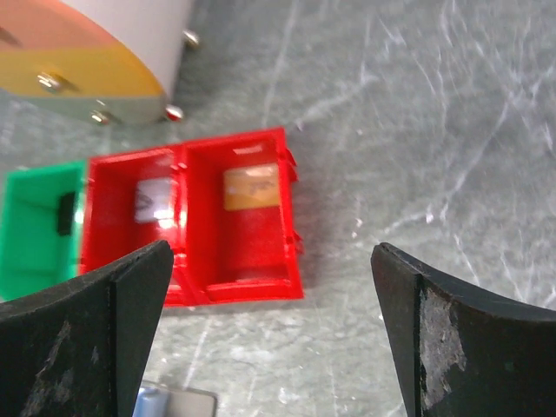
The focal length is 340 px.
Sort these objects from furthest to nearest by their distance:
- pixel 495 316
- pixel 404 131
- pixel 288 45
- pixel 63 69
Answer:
pixel 288 45 > pixel 404 131 > pixel 63 69 > pixel 495 316

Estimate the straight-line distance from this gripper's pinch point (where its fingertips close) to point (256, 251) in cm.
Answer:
27.0

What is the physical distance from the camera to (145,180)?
45.9 cm

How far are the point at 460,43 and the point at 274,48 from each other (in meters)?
0.245

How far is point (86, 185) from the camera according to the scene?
1.303ft

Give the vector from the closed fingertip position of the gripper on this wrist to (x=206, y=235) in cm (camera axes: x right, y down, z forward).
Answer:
(-8.7, 1.7, 24.4)

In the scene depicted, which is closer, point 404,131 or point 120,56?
point 120,56

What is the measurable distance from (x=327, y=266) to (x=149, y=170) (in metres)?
0.250

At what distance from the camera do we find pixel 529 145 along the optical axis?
38.2 cm

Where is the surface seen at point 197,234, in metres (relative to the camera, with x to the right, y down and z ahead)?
(-0.096, 0.031, 0.376)

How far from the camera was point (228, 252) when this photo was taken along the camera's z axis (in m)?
0.421

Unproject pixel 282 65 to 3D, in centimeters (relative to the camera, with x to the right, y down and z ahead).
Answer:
(-0.2, -19.6, 47.6)

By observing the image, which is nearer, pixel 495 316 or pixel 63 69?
pixel 495 316

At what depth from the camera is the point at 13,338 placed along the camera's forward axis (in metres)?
0.063

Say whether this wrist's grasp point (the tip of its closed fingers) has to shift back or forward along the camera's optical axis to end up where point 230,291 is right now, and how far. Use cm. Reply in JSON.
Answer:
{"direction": "forward", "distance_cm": 21.7}

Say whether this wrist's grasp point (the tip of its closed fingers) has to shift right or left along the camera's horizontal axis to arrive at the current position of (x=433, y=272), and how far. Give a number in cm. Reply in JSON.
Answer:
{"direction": "right", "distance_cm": 4.9}

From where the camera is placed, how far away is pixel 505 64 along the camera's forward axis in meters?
0.411

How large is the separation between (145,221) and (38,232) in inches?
5.70

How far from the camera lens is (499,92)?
40.4cm

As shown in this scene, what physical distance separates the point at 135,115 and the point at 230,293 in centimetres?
26.0

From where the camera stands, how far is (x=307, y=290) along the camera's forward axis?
0.393 metres

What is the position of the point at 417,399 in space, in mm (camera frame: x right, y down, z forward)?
(39, 57, 100)

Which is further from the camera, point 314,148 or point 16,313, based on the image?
point 314,148

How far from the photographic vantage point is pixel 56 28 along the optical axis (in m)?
0.298

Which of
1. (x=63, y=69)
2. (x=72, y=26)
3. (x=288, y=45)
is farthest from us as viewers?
(x=288, y=45)

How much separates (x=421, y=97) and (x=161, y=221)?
36.8cm

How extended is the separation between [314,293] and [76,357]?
0.326 metres
